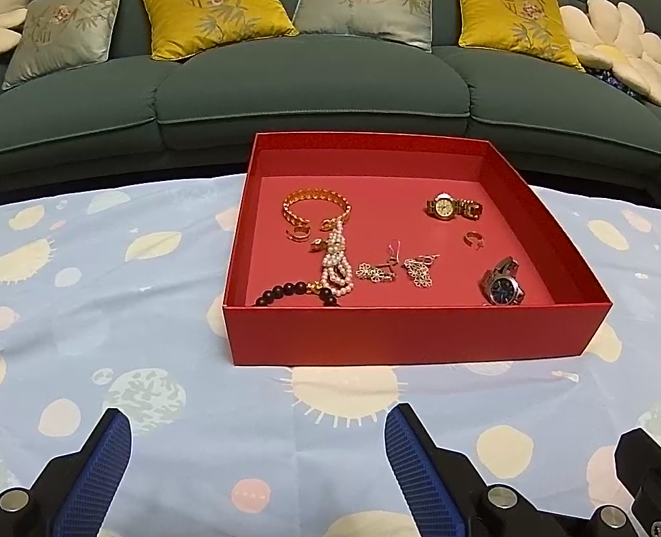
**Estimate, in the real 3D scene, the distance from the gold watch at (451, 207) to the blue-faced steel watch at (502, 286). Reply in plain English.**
It's about 4.2 in.

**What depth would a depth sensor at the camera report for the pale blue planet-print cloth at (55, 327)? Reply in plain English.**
The pale blue planet-print cloth at (55, 327) sits about 9.9 in away.

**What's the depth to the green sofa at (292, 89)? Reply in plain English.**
About 32.8 in.

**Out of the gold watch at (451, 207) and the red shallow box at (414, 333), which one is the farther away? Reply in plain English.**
My answer is the gold watch.

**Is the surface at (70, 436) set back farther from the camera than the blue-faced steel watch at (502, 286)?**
no

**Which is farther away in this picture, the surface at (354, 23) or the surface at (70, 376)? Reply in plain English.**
the surface at (354, 23)

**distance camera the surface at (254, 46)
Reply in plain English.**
38.8 in or so.

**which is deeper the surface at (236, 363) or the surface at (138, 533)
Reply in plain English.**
The surface at (236, 363), by depth.

